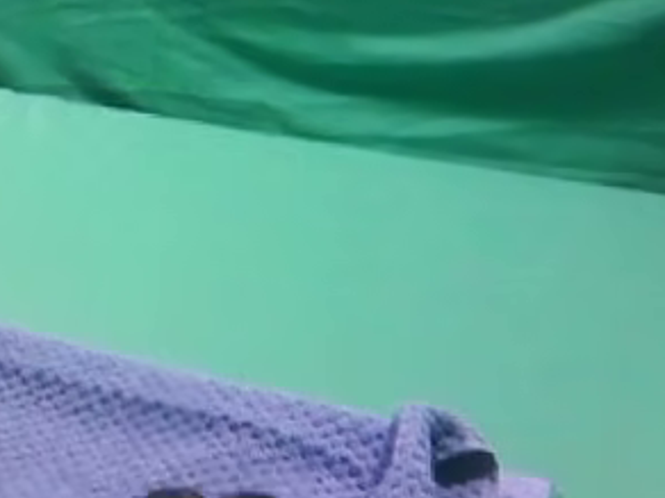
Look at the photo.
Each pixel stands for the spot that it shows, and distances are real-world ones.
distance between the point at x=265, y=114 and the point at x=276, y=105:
1.2cm
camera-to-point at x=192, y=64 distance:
88.2cm
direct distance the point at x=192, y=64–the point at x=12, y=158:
16.2cm
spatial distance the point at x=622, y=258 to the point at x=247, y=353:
24.1cm
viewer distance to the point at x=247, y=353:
61.8cm
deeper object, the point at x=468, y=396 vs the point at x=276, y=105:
the point at x=276, y=105
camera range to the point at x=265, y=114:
87.6cm
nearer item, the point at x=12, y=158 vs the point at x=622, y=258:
the point at x=622, y=258
